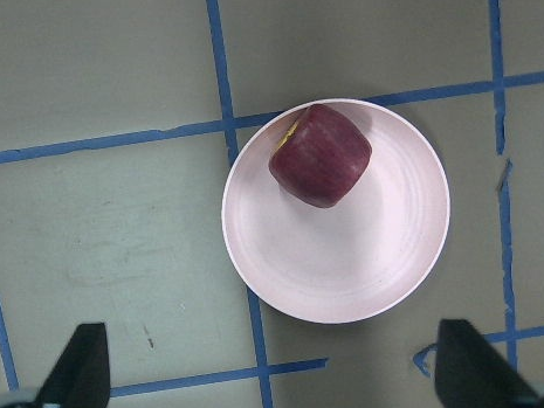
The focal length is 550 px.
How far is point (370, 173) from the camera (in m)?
0.483
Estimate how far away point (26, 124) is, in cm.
47.5
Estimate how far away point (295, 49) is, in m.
0.468
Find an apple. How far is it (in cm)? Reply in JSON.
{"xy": [318, 153], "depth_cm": 40.9}
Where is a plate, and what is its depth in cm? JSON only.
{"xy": [352, 264], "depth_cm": 49.7}
